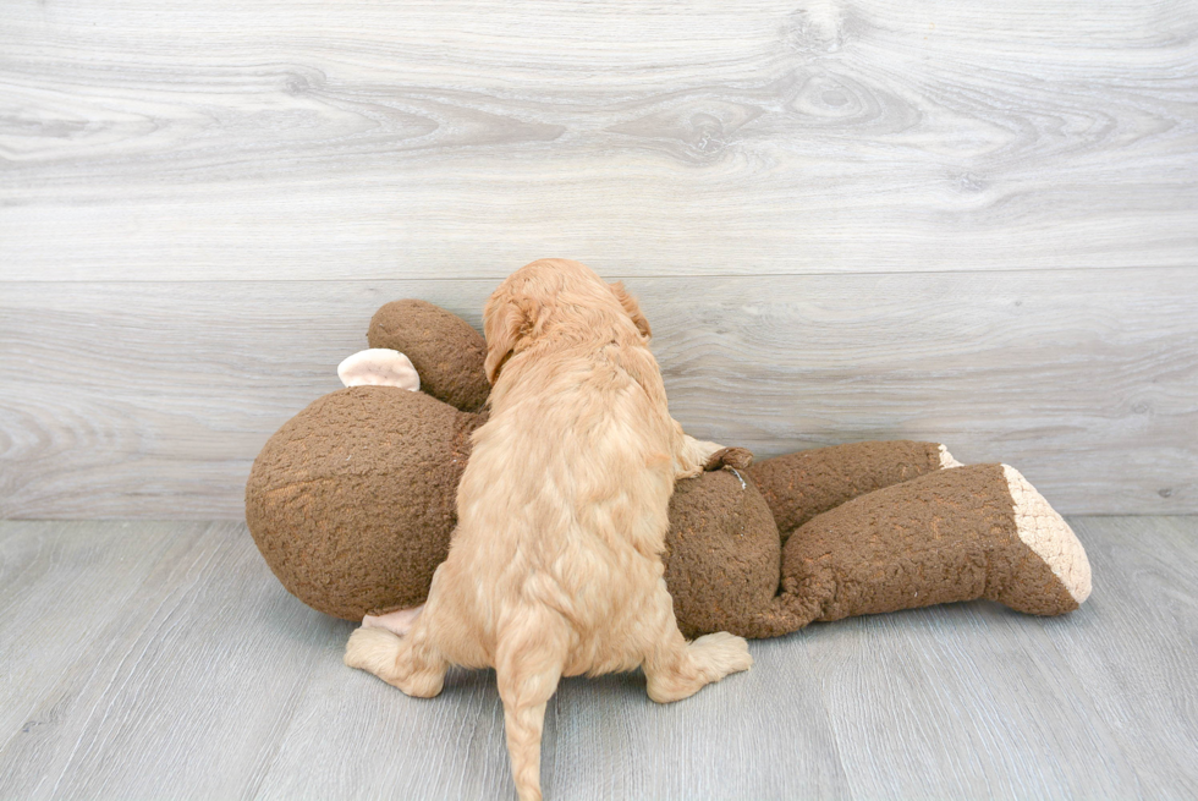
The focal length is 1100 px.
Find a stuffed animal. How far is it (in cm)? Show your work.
Pixel: (723, 521)
Opposite edges: (258, 460), (1089, 570)
Size in pixels = sqrt((1089 - 258)**2 + (570 - 460)**2) = 838 px
Actual size ~ 54.0 cm
Distance from the camera = focal length * actual size / size in pixels = 1100 * 54.0 / 838 = 70.9 cm
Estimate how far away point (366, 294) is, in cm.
79.1
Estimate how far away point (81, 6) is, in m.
0.74
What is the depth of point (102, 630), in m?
0.73
